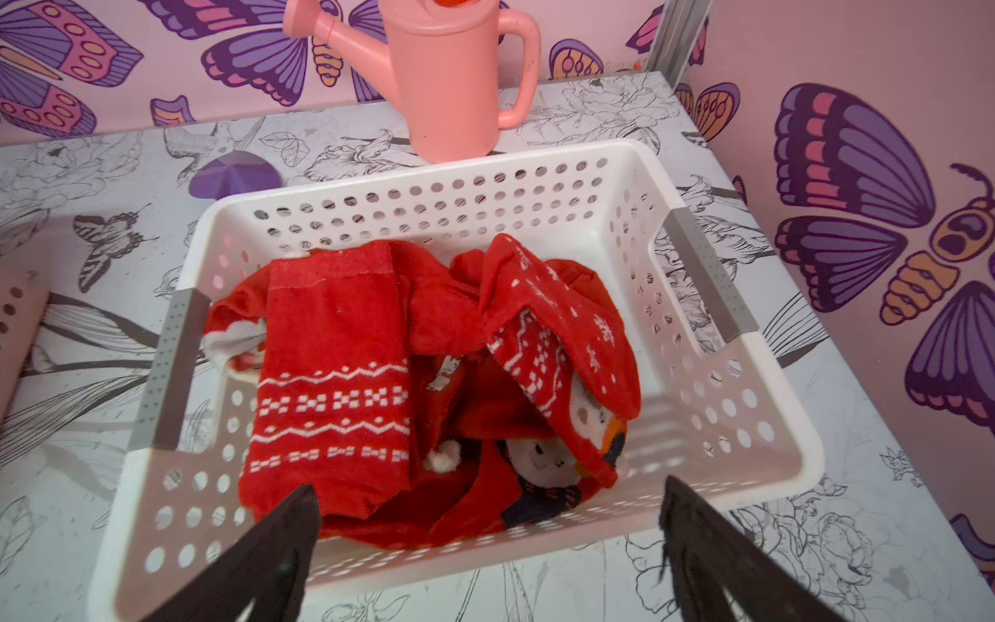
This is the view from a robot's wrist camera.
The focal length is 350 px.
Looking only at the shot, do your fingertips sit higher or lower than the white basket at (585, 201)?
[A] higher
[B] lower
[B] lower
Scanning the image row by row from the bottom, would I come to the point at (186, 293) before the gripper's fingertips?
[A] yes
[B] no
[B] no
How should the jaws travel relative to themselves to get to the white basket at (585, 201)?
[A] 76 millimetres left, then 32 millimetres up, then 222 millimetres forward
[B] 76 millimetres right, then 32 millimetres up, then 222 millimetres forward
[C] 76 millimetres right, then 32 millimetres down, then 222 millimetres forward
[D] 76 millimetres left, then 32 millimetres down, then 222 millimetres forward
[B] 76 millimetres right, then 32 millimetres up, then 222 millimetres forward
